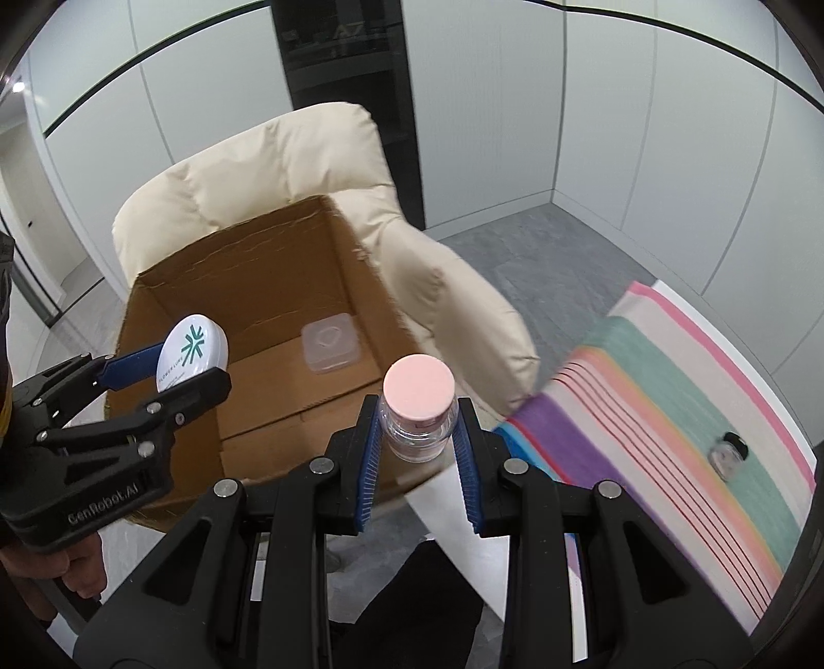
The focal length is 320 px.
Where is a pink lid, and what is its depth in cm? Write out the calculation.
Pixel: (418, 386)
Edge pixels: (383, 388), (455, 388)
Span in the image = 455 − 383 = 72 px
Real span ≈ 2.0 cm
Distance = focal length × real span / span in the image = 320 × 2.0 / 72 = 8.9 cm
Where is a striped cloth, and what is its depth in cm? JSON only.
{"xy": [636, 409], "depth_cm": 30.7}
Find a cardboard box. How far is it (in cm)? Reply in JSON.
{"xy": [276, 273], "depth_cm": 39.4}
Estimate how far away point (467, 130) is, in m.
0.991
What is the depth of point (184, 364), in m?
0.137
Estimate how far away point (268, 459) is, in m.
0.350
